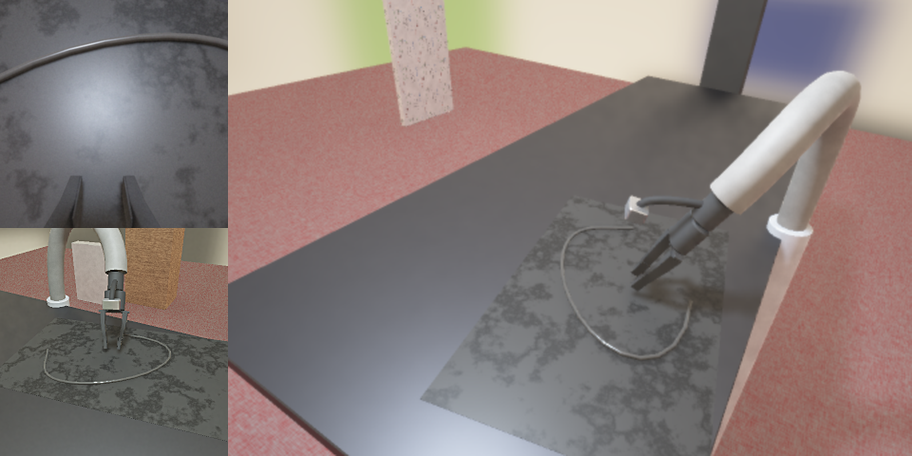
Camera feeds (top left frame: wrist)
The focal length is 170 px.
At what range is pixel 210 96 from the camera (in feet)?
0.532

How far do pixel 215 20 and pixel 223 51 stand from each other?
3.7 centimetres

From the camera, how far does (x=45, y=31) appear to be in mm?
164

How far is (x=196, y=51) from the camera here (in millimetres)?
173

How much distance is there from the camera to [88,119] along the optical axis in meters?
0.146

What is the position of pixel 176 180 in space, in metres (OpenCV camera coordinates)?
(0.050, 0.054, 0.140)

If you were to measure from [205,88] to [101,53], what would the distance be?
0.105 metres

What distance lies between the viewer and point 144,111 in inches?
6.00

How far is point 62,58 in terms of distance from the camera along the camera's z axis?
0.158m

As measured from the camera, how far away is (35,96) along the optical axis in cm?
14.7

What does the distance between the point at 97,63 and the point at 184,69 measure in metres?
0.084

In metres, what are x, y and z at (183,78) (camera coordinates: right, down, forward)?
(0.065, -0.034, 0.164)

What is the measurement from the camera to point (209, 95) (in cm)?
16.2

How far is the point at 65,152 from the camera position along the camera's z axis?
0.137 meters

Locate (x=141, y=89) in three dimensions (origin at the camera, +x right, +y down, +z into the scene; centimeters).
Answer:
(2.5, -2.2, 15.7)
